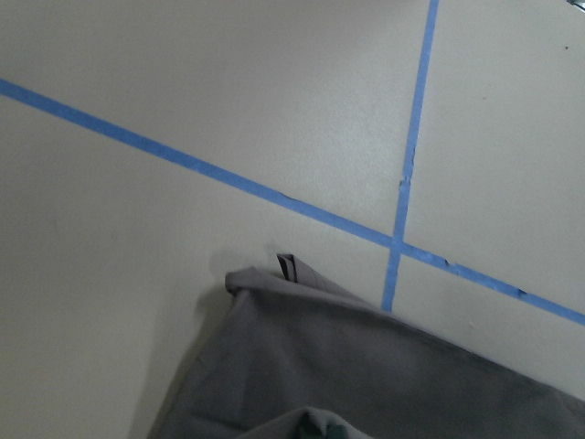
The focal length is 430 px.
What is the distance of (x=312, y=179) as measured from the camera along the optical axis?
33.2 cm

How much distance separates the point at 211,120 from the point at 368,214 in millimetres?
142

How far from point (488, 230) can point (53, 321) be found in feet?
1.135

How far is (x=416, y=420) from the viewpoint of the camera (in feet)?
1.006

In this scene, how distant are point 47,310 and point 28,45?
0.178 metres

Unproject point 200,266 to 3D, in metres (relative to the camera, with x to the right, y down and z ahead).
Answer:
(-0.062, 0.030, 0.284)

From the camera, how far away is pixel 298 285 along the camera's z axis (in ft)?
0.991

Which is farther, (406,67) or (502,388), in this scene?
(406,67)

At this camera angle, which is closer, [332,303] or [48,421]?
[48,421]

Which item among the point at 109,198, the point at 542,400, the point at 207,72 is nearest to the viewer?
the point at 109,198

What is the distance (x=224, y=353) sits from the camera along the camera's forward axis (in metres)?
0.273

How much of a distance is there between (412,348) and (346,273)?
0.076 meters

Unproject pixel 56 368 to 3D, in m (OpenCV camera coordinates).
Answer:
(-0.135, 0.083, 0.241)

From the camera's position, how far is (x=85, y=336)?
25.1 cm

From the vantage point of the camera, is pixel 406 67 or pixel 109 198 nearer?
pixel 109 198

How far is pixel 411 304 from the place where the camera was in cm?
33.3

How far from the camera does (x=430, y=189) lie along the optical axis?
37.0cm

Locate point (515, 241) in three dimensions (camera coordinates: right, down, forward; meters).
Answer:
(0.203, 0.018, 0.389)

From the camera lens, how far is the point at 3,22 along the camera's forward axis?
284 mm

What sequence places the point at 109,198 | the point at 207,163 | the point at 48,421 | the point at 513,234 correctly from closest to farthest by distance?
the point at 48,421, the point at 109,198, the point at 207,163, the point at 513,234

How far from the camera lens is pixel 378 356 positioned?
12.18 inches

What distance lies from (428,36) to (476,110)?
0.088 meters

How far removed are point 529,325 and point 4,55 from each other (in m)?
0.452
